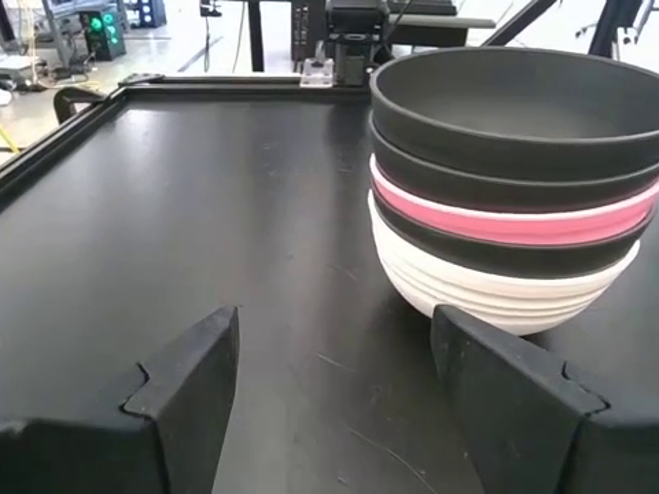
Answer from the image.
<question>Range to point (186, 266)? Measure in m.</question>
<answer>It's 0.344 meters away.</answer>
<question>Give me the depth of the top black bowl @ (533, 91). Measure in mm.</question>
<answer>Approximately 299 millimeters.</answer>
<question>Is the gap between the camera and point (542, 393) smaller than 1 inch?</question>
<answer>no</answer>
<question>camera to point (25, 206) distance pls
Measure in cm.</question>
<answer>I'd say 41.3 centimeters.</answer>
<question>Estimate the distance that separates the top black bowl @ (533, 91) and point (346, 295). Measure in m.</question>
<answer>My estimate is 0.184 meters.</answer>
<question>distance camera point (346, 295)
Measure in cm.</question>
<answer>Approximately 32.3 centimeters.</answer>
